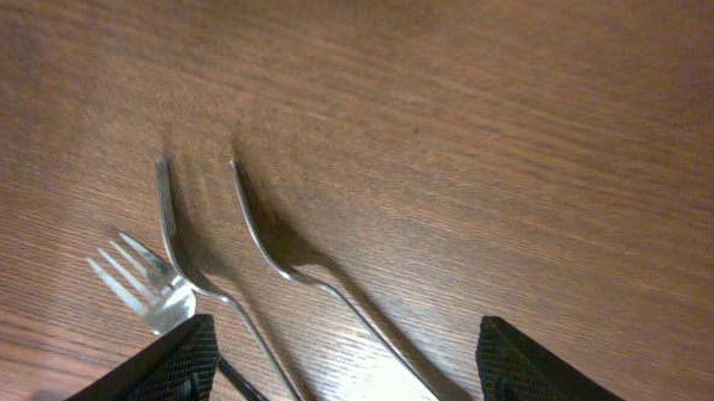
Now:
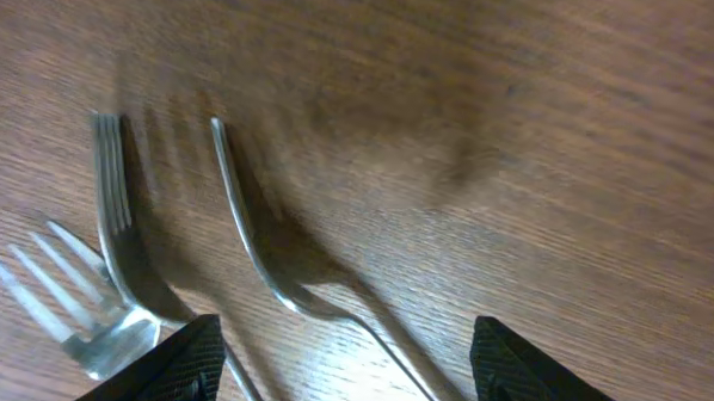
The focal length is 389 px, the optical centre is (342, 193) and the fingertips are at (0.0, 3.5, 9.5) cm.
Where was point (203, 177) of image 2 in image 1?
[223, 197]
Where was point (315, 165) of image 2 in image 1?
[296, 185]
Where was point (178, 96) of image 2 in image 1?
[205, 145]
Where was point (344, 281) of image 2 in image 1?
[320, 262]
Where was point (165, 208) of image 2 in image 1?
[197, 219]
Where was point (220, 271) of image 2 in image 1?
[235, 260]
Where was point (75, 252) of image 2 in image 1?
[138, 253]
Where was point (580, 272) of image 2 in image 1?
[478, 247]
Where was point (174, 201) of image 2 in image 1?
[204, 214]
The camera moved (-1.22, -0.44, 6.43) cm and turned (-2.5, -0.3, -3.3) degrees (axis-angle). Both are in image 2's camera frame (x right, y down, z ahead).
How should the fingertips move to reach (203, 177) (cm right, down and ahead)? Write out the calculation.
In image 1: (223, 197)
Lens distortion: small
Corrected for the turn = (223, 197) rotated by (2.5, 0.3, 3.3) degrees = (226, 173)
Shift in x = 226 - 203 = 23 px
Pixels from centre = 226 - 342 = -116 px
Depth = (focal length * move right - pixels from centre * move ahead) / shift = (389 * (-1.22) - (-116) * 6.43) / 23 = (-474.58 - (-745.88)) / 23 = 271.3 / 23 = 11.8 cm
Right of the camera = (x - centre x) * depth / focal length = (203 - 342) * 11.8 / 389 = -4.2 cm
Down from the camera = (y - centre y) * depth / focal length = (177 - 193) * 11.8 / 389 = -0.5 cm
From the fingertips = (right, down, depth) - fingertips = (-4.2, -0.5, 11.8) - (0.0, 3.5, 9.5) = (-4.2, -4.0, 2.3) cm
Would the fingertips close on that exact spot? no
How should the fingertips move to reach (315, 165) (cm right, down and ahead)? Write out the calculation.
In image 1: (296, 185)
Lens distortion: small
Corrected for the turn = (296, 185) rotated by (2.5, 0.3, 3.3) degrees = (299, 165)
Shift in x = 299 - 315 = -16 px
Pixels from centre = 299 - 342 = -43 px
Depth = (focal length * move right - pixels from centre * move ahead) / shift = (389 * (-1.22) - (-43) * 6.43) / (-16) = (-474.58 - (-276.49)) / (-16) = -198.09 / (-16) = 12.4 cm
Right of the camera = (x - centre x) * depth / focal length = (315 - 342) * 12.4 / 389 = -0.9 cm
Down from the camera = (y - centre y) * depth / focal length = (165 - 193) * 12.4 / 389 = -0.9 cm
From the fingertips = (right, down, depth) - fingertips = (-0.9, -0.9, 12.4) - (0.0, 3.5, 9.5) = (-0.9, -4.4, 2.9) cm
Would the fingertips close on that exact spot? no
